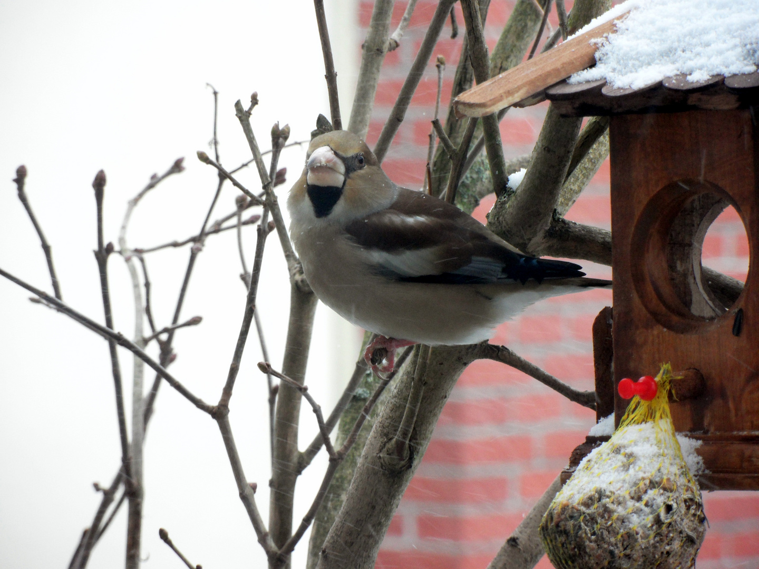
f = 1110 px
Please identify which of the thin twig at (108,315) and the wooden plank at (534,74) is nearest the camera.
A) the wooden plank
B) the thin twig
A

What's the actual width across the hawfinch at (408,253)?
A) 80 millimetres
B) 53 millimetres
A

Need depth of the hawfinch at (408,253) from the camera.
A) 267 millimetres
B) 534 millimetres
B

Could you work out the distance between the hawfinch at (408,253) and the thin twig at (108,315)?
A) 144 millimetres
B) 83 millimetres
A

